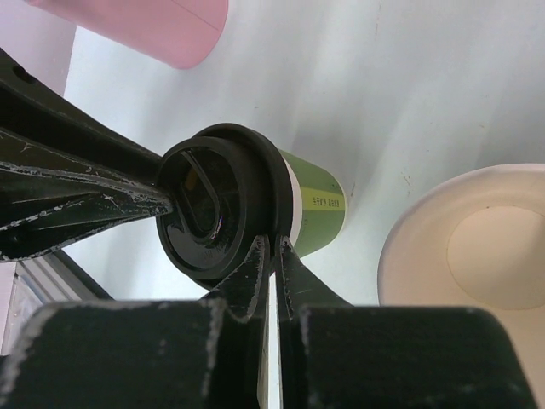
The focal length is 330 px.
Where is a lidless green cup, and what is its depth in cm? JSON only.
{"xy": [320, 204], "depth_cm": 19.5}
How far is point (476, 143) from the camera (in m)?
0.20
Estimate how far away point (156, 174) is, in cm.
17.6
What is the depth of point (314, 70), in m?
0.26
